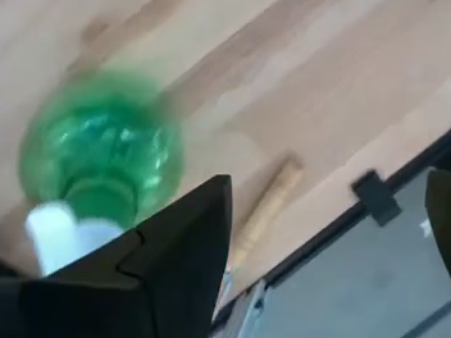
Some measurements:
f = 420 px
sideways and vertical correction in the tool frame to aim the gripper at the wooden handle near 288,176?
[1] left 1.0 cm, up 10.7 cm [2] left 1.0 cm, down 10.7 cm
[2] left 1.0 cm, down 10.7 cm
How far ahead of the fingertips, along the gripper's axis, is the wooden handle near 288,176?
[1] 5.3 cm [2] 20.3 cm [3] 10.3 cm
[2] 20.3 cm
